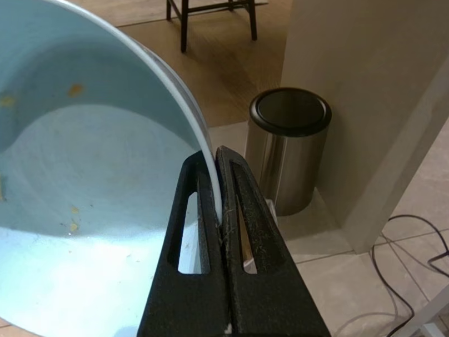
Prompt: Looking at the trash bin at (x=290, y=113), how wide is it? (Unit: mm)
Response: 198 millimeters

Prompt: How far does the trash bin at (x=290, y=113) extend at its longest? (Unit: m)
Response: 0.315 meters

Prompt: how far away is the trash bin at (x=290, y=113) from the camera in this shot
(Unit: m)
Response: 0.927 meters

